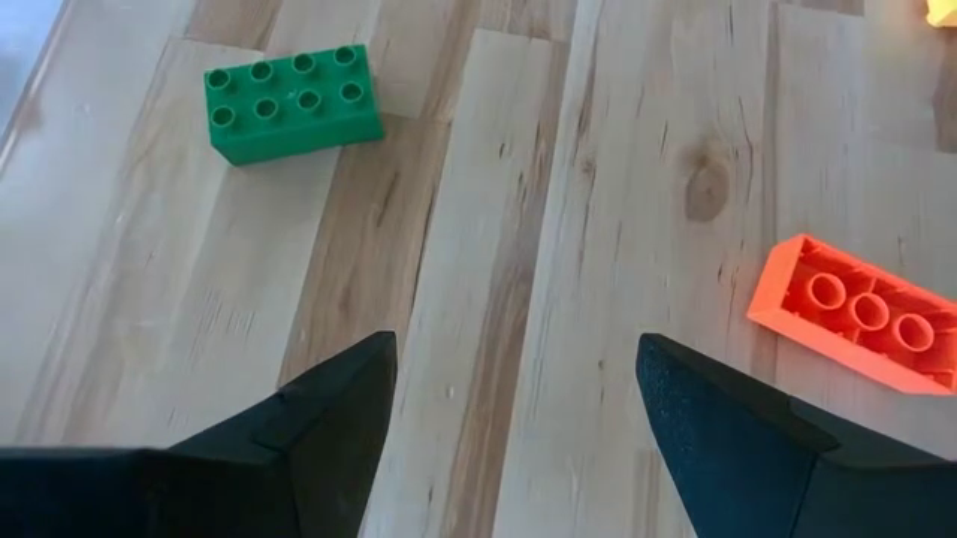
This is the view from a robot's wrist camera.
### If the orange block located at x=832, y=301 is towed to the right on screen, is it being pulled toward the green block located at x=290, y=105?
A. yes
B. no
B.

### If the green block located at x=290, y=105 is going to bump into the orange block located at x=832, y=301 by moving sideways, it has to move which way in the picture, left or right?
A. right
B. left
A.

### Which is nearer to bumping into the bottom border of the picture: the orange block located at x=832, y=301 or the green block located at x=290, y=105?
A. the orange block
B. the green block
A.

